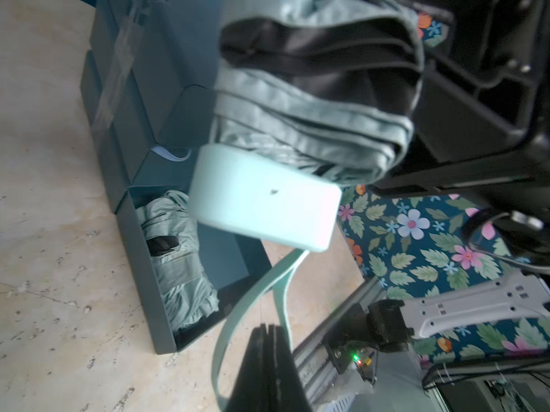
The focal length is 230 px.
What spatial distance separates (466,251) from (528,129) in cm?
82.0

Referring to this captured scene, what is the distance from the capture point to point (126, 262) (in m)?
0.293

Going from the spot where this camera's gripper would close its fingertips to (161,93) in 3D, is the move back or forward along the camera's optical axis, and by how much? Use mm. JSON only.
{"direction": "forward", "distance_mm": 103}

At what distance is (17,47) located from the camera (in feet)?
1.039

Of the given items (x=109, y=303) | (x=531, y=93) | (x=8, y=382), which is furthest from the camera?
(x=109, y=303)

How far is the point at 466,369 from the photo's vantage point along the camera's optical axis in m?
0.684

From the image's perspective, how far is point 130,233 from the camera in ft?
0.916

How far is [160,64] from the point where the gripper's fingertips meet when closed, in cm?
21.4

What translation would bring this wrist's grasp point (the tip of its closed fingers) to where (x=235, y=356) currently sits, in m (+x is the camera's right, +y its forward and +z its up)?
(-0.056, 0.241, -0.156)

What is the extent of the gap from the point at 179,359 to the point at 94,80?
1.164ft

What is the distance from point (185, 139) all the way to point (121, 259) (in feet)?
0.585

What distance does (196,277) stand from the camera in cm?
27.5

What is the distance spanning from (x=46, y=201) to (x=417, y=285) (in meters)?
0.946

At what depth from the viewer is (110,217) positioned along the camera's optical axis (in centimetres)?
30.3

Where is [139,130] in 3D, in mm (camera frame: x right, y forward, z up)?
(-135, 227, 70)

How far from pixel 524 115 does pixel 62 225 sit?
14.91 inches

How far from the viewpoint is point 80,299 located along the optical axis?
248 mm

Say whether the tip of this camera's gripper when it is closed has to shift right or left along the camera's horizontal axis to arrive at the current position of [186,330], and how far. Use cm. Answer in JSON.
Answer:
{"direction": "left", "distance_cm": 10.3}

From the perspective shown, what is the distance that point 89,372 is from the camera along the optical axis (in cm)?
22.8

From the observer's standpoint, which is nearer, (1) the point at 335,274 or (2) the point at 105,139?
(2) the point at 105,139

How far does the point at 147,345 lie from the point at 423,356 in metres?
0.876

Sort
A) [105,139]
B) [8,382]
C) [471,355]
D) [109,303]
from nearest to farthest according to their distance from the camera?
[8,382]
[109,303]
[105,139]
[471,355]

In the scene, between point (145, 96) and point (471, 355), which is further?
point (471, 355)

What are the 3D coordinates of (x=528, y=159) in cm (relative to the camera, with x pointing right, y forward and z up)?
(7.2, 6.7, 1.3)

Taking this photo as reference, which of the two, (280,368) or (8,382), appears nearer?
(280,368)

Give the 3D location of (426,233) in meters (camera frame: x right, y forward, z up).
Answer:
(0.473, 0.730, -0.082)

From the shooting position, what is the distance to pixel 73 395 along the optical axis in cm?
21.4
